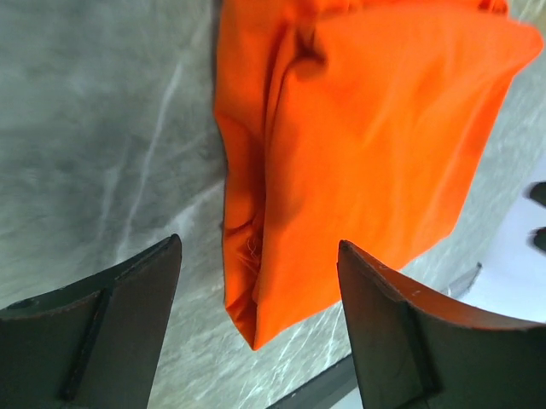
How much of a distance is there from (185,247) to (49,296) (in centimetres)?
9.9

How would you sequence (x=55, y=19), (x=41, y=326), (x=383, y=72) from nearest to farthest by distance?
(x=41, y=326), (x=55, y=19), (x=383, y=72)

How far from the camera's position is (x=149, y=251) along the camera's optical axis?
124 millimetres

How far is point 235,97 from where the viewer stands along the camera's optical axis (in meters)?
0.142

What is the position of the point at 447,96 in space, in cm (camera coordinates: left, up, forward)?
(-11.4, 7.1, 21.5)

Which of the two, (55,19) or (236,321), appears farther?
(236,321)

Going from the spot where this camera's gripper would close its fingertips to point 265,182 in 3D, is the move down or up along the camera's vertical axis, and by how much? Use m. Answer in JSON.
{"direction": "up", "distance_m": 0.030}

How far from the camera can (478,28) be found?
0.643ft

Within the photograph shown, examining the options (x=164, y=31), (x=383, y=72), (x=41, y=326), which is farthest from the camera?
(x=383, y=72)

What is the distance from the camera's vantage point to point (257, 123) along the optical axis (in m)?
0.149

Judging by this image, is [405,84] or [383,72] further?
[405,84]

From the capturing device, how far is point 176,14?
123 mm

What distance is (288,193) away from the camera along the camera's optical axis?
15.7 centimetres

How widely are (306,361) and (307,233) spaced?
24.8 cm

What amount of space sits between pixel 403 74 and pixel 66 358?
18.0 centimetres

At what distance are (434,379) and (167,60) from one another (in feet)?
0.435

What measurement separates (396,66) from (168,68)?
0.106 meters

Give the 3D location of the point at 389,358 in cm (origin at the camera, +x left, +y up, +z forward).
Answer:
(-3.0, -3.9, 8.5)

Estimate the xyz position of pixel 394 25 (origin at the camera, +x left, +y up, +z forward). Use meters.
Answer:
(-0.057, 0.084, 0.154)

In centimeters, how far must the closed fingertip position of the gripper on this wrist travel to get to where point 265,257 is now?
2.4

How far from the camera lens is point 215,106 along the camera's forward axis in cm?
14.9

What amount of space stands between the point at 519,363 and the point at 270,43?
127 millimetres

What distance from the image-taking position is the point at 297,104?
0.455ft

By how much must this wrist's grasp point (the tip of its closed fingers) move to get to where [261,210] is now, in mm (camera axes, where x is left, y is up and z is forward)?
(0, 15, 33)

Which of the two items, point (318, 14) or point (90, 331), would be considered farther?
point (318, 14)

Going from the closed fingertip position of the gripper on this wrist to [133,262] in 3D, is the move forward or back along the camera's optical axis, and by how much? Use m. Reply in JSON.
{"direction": "back", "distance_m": 0.039}

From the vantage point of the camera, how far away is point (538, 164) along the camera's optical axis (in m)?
0.632
